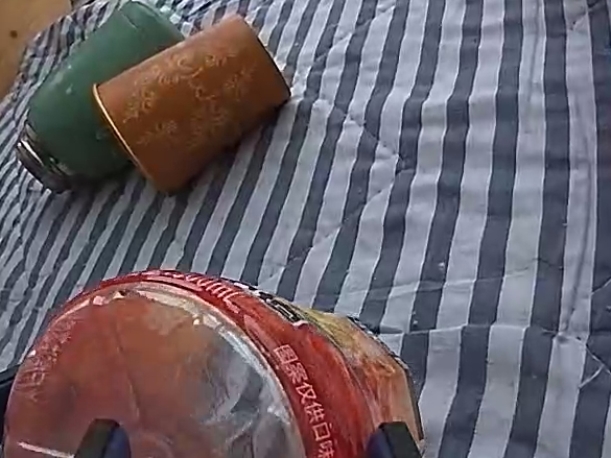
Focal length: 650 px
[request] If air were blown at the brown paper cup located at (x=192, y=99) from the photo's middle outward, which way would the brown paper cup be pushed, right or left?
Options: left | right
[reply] left
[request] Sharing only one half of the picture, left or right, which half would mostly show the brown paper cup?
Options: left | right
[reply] left
